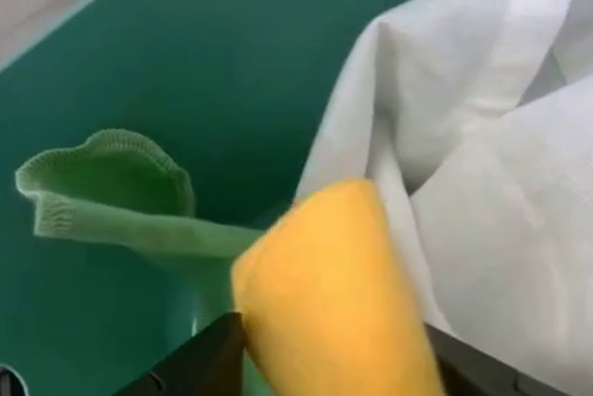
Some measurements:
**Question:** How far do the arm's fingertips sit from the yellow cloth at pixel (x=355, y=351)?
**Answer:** 3.5 cm in a straight line.

